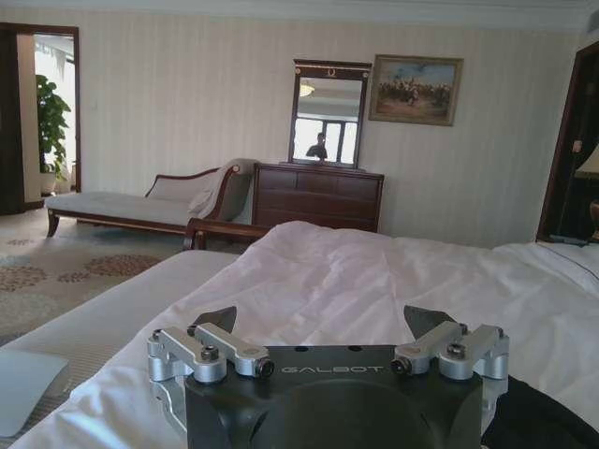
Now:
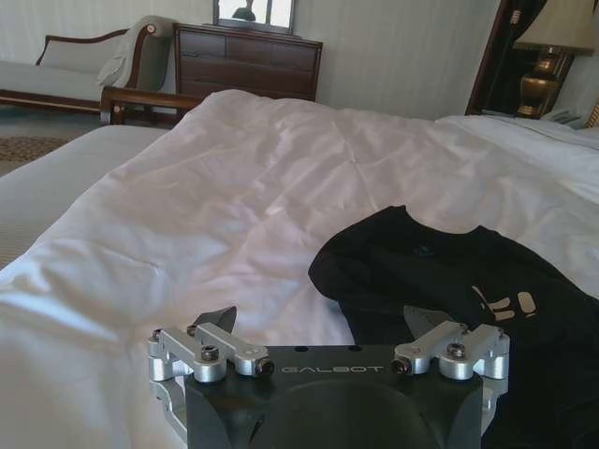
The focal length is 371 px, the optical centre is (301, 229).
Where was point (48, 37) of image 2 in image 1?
[157, 176]
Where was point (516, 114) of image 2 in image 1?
[590, 240]
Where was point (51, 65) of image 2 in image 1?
[156, 197]
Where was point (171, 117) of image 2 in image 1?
[245, 240]
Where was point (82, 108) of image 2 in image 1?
[173, 232]
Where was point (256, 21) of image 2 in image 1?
[327, 156]
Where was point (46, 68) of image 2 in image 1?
[152, 200]
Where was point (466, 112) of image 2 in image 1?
[536, 238]
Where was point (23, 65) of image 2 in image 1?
[136, 198]
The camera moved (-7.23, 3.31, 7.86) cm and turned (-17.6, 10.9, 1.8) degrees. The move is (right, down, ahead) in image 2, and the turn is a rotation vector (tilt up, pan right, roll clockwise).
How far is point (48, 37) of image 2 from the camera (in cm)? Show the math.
In image 1: (157, 176)
Lens distortion: small
With the camera's turn undone = (157, 176) rotated by (17.6, -10.9, -1.8) degrees = (43, 44)
Disparity in y = 44 − 37 = 7 px, too small to triangulate
Depth ≈ 308.5 cm
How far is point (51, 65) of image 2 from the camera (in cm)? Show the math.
In image 1: (156, 197)
Lens distortion: small
With the camera's turn undone = (156, 197) rotated by (17.6, -10.9, -1.8) degrees = (47, 71)
Disparity in y = 71 − 65 = 6 px, too small to triangulate
Depth ≈ 310.3 cm
